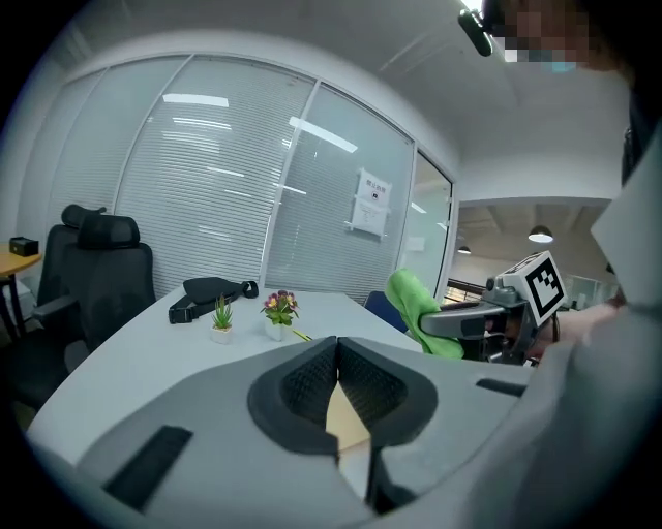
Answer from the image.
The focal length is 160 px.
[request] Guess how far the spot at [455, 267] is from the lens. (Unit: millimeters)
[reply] 3014 millimeters
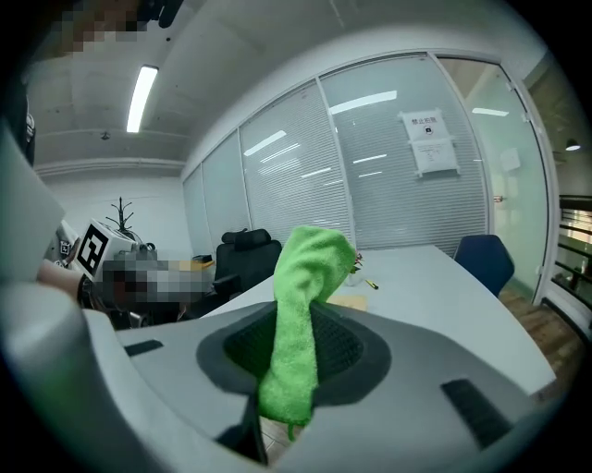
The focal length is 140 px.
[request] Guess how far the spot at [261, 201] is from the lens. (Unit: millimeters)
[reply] 1449 millimeters
